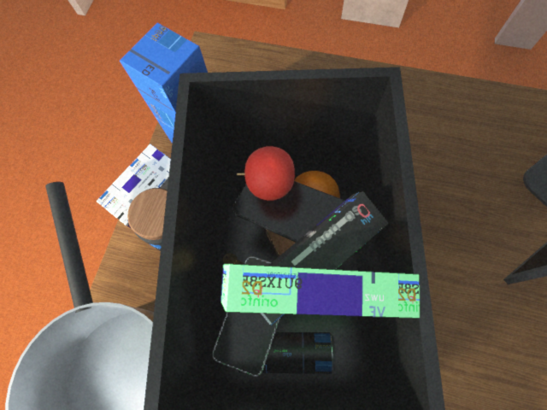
From this vantage point, how far off is the can at (301, 354) (centimetres)? Roughly is fine.
Answer: The depth of the can at (301, 354) is 48 centimeters.
What's the distance to the box at (319, 291) from the camera position (centimetres)? Roughly is fine.
Answer: The picture puts the box at (319, 291) at a depth of 32 centimeters.
At what distance from the camera does the spot at (240, 350) appear (centimetres)? Roughly is fine.
Answer: The distance between the lens and the spot at (240, 350) is 48 centimeters.
